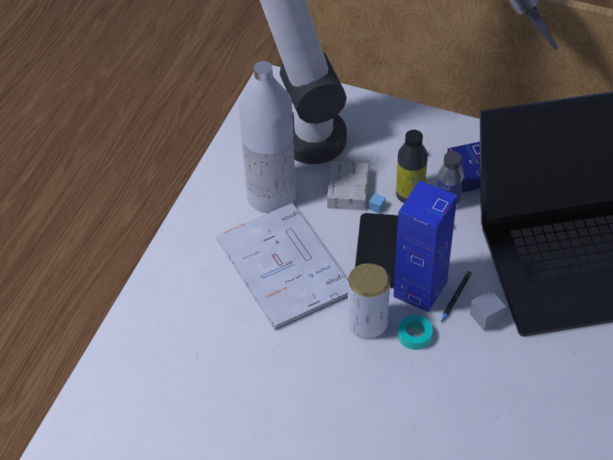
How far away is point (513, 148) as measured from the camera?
2046mm

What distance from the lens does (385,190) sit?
2.181 meters

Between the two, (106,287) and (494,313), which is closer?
(494,313)

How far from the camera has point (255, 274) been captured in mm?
2051

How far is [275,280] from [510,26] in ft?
2.484

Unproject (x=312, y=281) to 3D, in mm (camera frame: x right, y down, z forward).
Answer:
(10, 87, 2038)

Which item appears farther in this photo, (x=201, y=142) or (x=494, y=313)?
(x=201, y=142)

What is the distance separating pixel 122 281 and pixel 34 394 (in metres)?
0.394

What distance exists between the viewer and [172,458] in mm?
1848

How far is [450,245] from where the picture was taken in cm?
196.5

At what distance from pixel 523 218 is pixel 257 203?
0.467 metres

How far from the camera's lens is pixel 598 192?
6.942 feet

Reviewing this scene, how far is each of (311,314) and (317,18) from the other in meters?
0.819

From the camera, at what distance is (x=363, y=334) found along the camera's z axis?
1.969 meters

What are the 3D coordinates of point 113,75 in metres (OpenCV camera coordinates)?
(-0.597, -0.476, 3.739)

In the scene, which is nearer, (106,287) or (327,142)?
(327,142)

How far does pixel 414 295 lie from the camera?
199.6 cm
